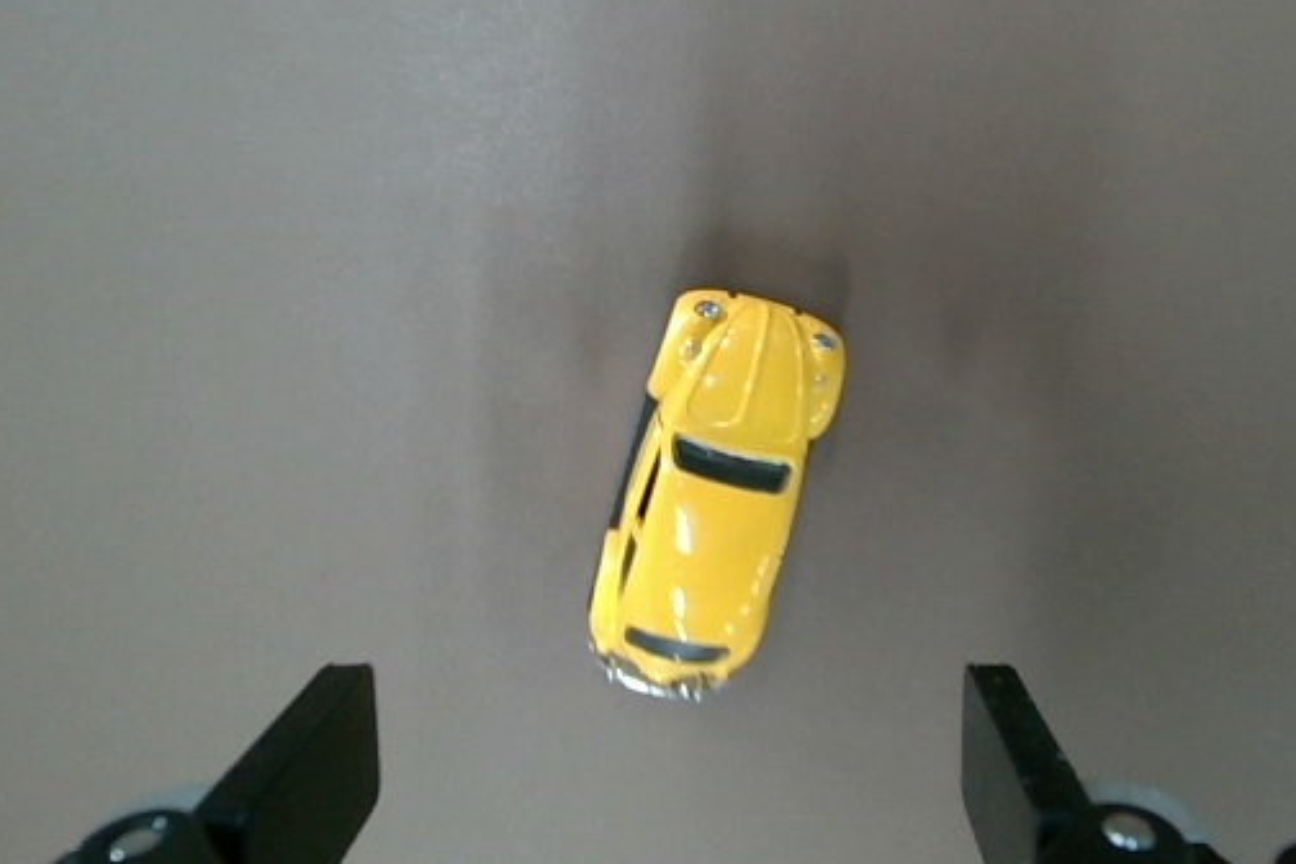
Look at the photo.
Query: 91mm of clearance, enough for the yellow beetle car? True or false?
Result: true
Query: The yellow beetle car is how far from the camera, in millimetres? Number only.
Result: 243
Query: Whats the length of the yellow beetle car
In millimetres, please. Number only.
Result: 112
